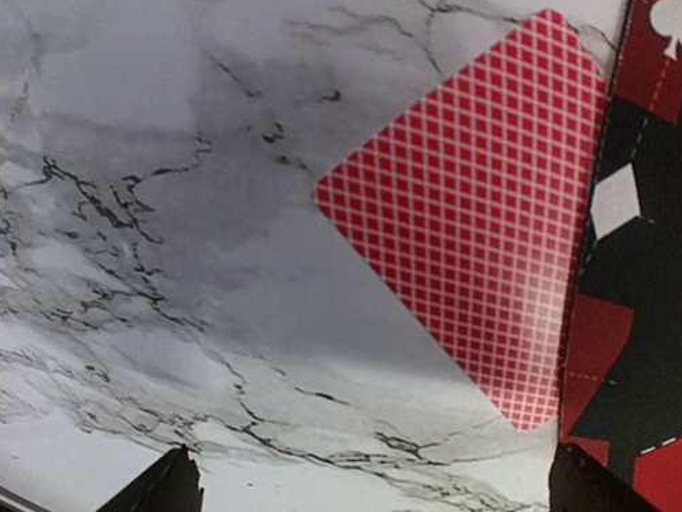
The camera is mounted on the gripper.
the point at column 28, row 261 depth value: 10.8 cm
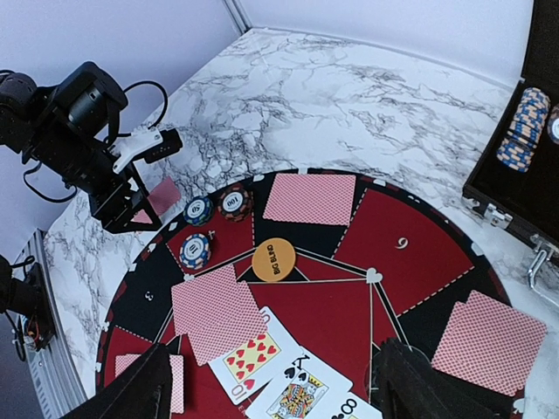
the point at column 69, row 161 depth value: 28.6 cm
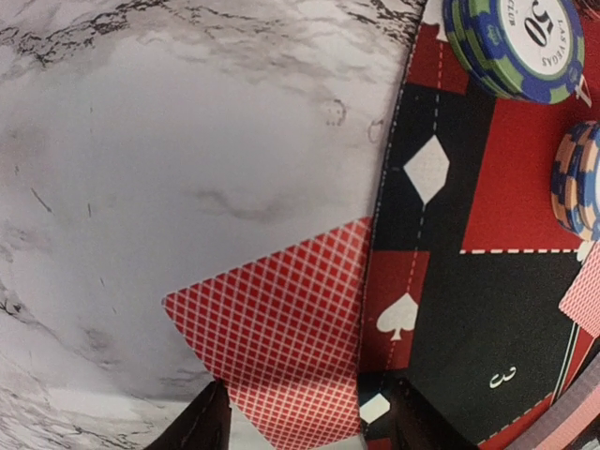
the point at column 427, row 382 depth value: 10.0 cm
